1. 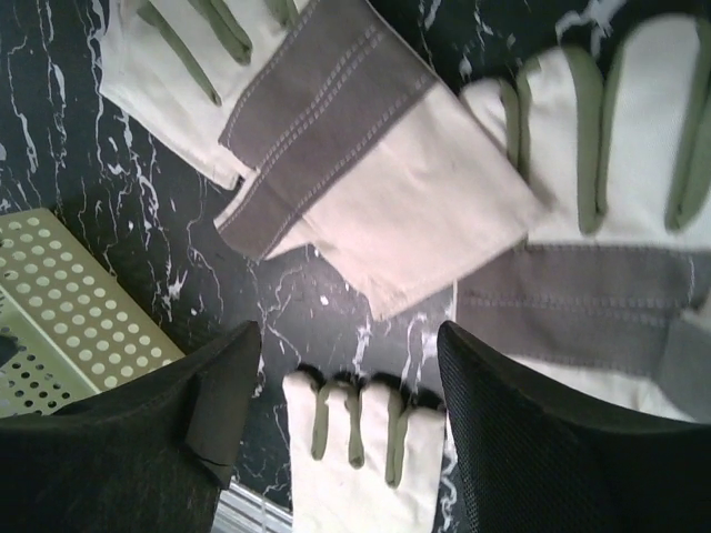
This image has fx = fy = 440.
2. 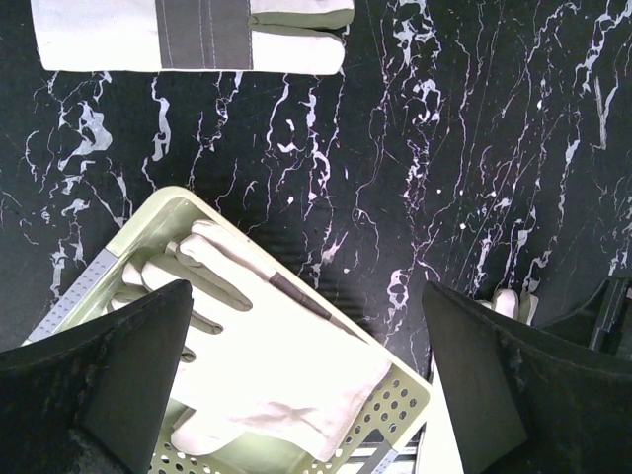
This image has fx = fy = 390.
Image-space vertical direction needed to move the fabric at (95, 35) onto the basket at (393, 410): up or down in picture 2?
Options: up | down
down
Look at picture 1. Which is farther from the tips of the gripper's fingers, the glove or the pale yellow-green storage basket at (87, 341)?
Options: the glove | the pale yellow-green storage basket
the pale yellow-green storage basket
